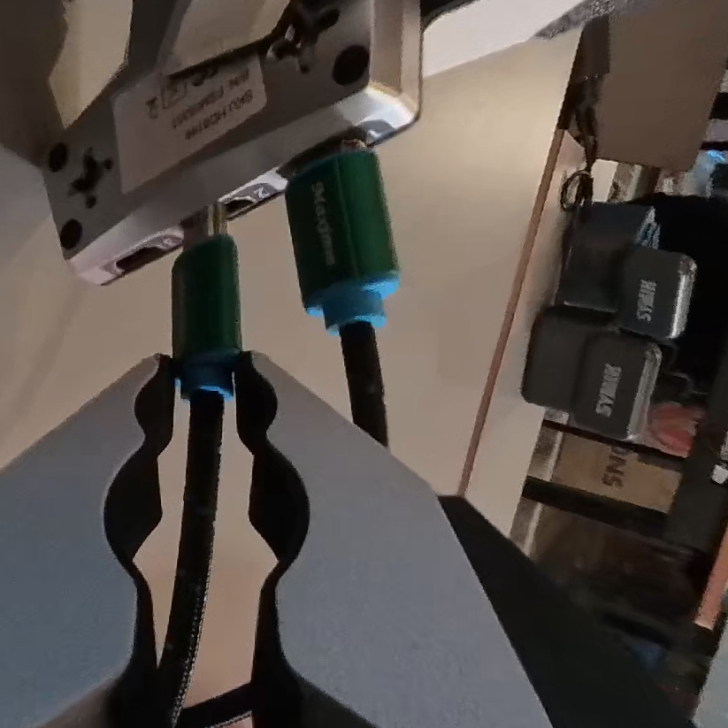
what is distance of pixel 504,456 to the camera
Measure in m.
Around 0.621 metres.

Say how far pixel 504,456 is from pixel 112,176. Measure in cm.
approx 50.5 centimetres

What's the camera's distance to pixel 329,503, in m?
Its depth is about 0.094 metres.

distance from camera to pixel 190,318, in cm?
It's roughly 14.0 centimetres from the lens.

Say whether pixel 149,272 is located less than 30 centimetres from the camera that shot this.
Yes

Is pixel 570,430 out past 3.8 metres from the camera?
No

